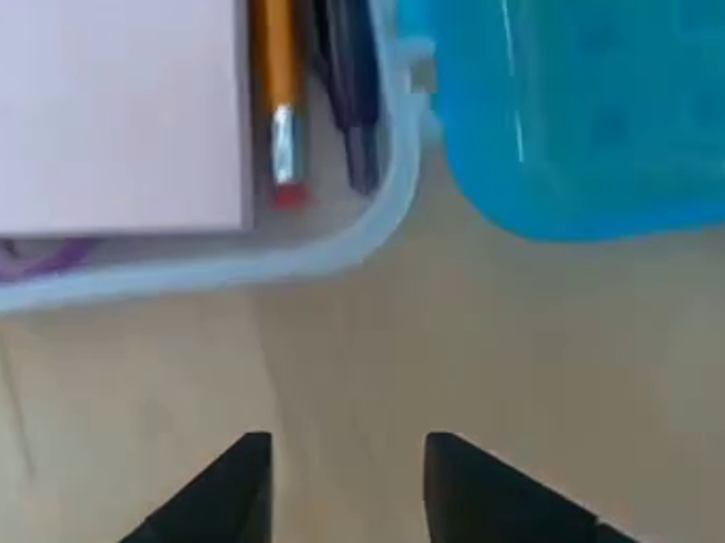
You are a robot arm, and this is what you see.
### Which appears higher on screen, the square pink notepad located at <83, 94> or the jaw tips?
The square pink notepad located at <83, 94> is higher in the photo.

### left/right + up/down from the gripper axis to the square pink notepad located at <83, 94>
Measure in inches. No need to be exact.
Shift 2 in to the left and 2 in up.

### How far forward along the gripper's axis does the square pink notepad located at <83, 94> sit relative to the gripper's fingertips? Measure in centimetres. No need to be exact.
It's 5 cm.

